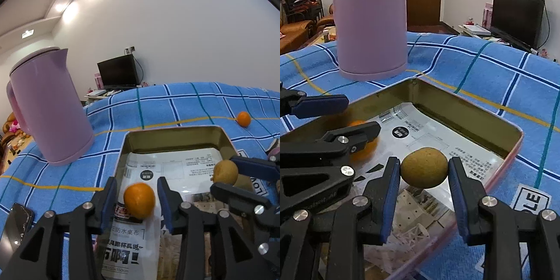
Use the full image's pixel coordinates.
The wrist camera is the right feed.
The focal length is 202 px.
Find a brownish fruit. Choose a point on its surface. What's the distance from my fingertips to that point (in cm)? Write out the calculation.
Where the fingertips would meet: at (423, 166), depth ≈ 12.9 cm
Brownish fruit: at (424, 171), depth ≈ 11.0 cm
Forward = object depth − fingertip depth = 11.0 − 12.9 = -1.9 cm
Right of the fingertips ≈ 0.0 cm
Down from the fingertips ≈ -0.2 cm
Distance = √(forward² + right² + down²) = √((-1.9)² + 0.0² + (-0.2)²) = 1.9 cm
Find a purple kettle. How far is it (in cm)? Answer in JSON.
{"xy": [369, 30], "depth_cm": 29.5}
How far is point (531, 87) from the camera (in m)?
0.278
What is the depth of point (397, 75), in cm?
36.2
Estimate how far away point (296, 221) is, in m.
0.057
